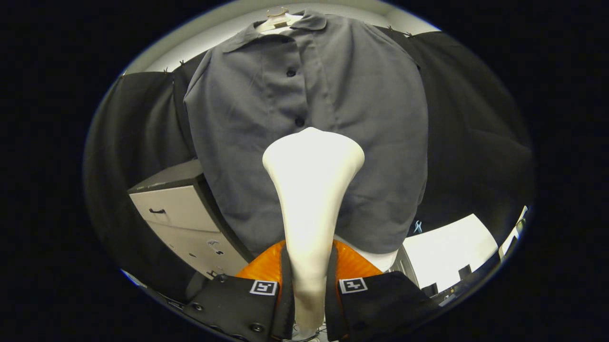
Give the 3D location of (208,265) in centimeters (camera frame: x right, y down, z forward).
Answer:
(-45.3, 45.6, 47.9)

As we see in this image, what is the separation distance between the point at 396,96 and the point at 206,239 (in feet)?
1.94

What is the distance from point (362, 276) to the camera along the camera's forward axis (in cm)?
7.0

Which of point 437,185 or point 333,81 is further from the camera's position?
point 437,185

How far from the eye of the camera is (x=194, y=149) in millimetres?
965

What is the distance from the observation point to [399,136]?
0.21 metres

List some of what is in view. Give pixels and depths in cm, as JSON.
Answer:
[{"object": "grey button-up shirt", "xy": [361, 119], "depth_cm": 21.2}, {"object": "light cabinet", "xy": [181, 213], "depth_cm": 30.5}, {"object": "white garment steamer", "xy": [311, 190], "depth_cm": 11.7}]

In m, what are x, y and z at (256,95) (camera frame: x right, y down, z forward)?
(-0.085, -0.153, 0.211)

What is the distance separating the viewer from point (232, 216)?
10.73 inches

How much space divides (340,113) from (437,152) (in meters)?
0.97

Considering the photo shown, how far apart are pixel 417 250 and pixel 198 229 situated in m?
0.82

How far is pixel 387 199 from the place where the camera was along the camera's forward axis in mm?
252

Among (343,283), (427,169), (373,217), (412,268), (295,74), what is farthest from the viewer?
(427,169)

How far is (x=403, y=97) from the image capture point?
184 millimetres

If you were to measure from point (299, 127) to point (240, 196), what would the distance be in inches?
6.91

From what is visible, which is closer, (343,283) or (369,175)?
(343,283)

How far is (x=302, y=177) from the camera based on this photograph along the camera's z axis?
0.395 feet

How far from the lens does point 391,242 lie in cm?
27.8
